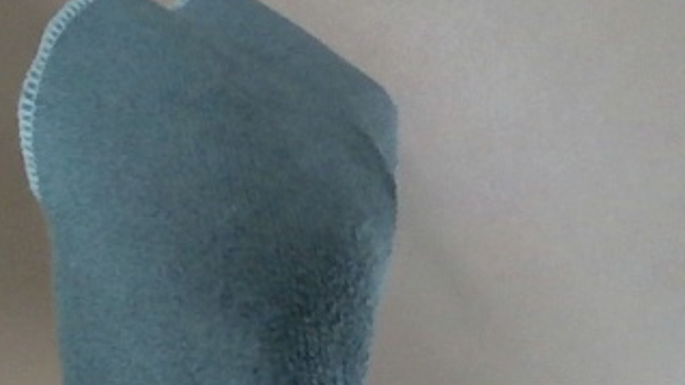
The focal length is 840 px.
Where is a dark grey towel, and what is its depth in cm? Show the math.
Pixel: (207, 153)
Endpoints: (55, 264), (392, 228)
Size in the image = sqrt((392 - 55)**2 + (264 - 228)**2) = 339 px
True size ~ 8.3 cm
Distance from the camera = focal length * true size / size in the image = 840 * 8.3 / 339 = 20.6 cm
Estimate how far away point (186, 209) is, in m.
0.19
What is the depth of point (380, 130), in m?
0.23
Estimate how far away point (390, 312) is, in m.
0.68
